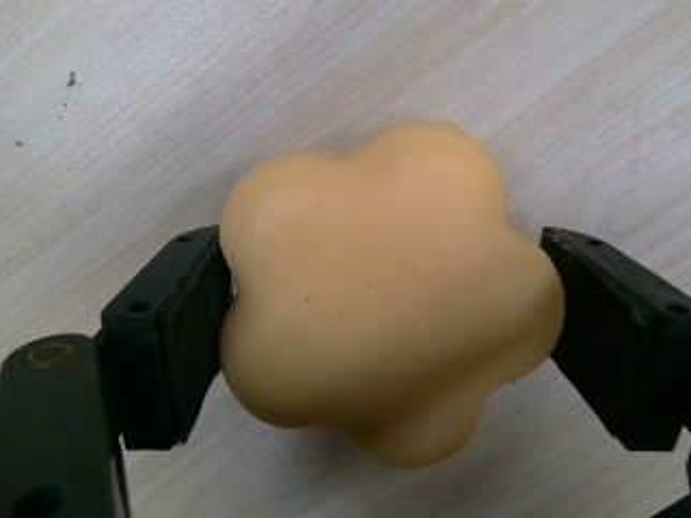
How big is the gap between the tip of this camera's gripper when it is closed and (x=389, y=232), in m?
0.033

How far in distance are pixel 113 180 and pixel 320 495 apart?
0.095 meters

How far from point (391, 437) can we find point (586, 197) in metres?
0.072

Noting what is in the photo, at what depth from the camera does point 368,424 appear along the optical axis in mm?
81

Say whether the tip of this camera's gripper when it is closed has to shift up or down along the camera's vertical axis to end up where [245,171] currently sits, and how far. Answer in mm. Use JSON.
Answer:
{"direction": "up", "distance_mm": 22}

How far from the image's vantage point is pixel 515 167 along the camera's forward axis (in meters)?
0.109

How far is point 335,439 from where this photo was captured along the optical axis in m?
0.120

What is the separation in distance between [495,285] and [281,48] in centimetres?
7.1

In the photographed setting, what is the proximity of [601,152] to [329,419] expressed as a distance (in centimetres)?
8.6

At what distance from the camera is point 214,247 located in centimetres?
8.9

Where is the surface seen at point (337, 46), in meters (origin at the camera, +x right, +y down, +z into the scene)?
(-0.002, -0.048, 0.105)

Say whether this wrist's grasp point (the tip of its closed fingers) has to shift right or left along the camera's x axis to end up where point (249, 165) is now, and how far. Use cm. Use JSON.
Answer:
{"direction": "left", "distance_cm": 3.4}

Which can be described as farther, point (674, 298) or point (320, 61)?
point (320, 61)

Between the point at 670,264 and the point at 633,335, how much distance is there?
53 mm

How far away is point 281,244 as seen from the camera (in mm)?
80

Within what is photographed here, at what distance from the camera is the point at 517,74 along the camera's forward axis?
0.105 meters

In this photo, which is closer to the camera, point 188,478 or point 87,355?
point 87,355

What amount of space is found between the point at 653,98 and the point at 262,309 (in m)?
0.099

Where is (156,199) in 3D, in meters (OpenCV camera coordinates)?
(-0.045, -0.014, 0.111)

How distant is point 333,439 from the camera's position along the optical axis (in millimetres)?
120

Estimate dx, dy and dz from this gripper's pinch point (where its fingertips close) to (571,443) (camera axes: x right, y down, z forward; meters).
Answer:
(0.047, 0.046, 0.008)

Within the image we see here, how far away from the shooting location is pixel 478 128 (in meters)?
0.107

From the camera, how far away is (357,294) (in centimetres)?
7.8

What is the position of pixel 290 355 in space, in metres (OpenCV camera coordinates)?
(-0.009, 0.016, 0.078)
